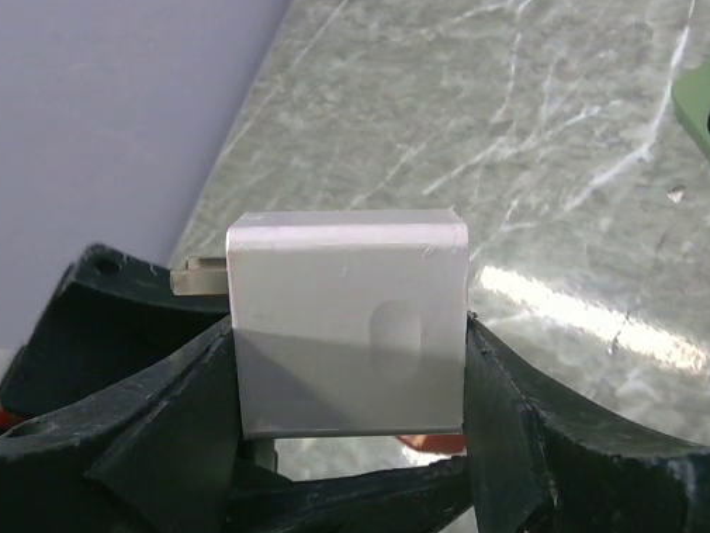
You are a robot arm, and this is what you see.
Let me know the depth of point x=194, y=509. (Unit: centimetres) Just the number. 10.3
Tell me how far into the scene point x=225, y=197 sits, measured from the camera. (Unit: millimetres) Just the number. 656
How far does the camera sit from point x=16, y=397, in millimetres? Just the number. 151
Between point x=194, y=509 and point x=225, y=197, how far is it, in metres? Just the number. 0.580
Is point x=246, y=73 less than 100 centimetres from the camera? yes
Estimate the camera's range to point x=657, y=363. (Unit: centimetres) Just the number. 33.6
